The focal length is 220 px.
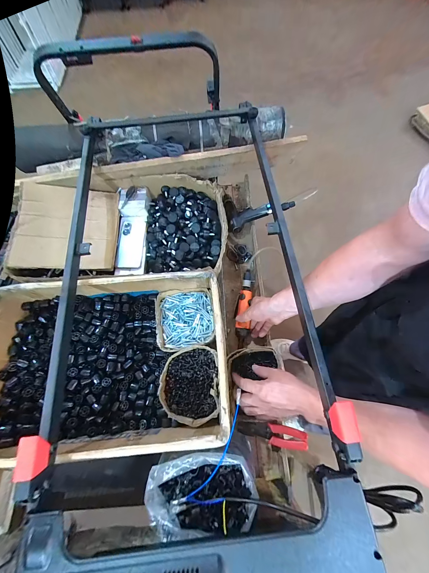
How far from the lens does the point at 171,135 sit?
69.4cm

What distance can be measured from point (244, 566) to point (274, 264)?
3.497 ft

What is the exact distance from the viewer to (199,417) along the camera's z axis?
508 mm

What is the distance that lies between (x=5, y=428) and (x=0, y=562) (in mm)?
212

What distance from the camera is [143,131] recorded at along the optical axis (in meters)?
0.698

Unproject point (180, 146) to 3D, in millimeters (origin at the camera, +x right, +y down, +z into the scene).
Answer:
(-104, -423, 674)

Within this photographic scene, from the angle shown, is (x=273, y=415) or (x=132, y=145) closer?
(x=273, y=415)

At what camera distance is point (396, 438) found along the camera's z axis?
13.06 inches

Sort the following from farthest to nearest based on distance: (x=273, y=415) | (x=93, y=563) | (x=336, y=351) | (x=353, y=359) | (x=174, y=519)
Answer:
(x=336, y=351) → (x=353, y=359) → (x=273, y=415) → (x=174, y=519) → (x=93, y=563)

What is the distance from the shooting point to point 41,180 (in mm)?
636

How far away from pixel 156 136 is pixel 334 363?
910 mm

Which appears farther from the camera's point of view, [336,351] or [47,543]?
[336,351]

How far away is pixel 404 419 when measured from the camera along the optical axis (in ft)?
1.125

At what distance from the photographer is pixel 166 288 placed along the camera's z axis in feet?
1.924

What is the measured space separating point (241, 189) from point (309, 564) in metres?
0.985

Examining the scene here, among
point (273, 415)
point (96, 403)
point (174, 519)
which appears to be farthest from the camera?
point (96, 403)

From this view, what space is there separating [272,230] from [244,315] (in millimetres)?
235

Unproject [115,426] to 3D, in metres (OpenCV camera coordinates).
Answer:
(-0.228, 0.321, 0.510)

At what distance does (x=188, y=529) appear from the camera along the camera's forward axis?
354 mm

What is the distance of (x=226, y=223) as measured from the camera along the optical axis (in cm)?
60.7

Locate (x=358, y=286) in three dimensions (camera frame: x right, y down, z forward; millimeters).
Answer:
(264, 1, 406)

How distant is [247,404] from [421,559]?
1.426m
